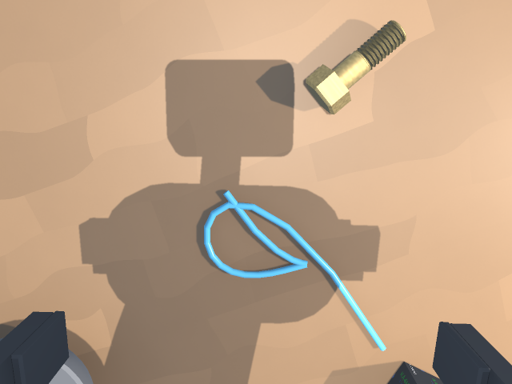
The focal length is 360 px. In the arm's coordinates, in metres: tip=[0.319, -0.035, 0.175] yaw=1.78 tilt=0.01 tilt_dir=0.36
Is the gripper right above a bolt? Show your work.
Bolt: at (354, 68)
Spot straight below the gripper: (254, 209)
Gap right in the image ≈ 0.044 m
Gap up in the image ≈ 0.070 m
Image right, in the arm's axes = (cos(yaw), sin(yaw)) = (cos(1.78), sin(1.78)) = (-0.208, 0.978)
Image up, in the arm's axes = (-sin(yaw), cos(yaw)) = (-0.978, -0.208)
Move = gap right × image right + gap up × image up = 0.044 × (-0.208, 0.978) + 0.070 × (-0.978, -0.208) = (-0.078, 0.028) m
New position = tip + move = (0.319, -0.035) + (-0.078, 0.028) = (0.241, -0.007) m
Distance to move = √((-0.078)² + 0.028²) = 0.083 m
Lined up (within 0.02 m)? 0.083 ≥ 0.02, so no
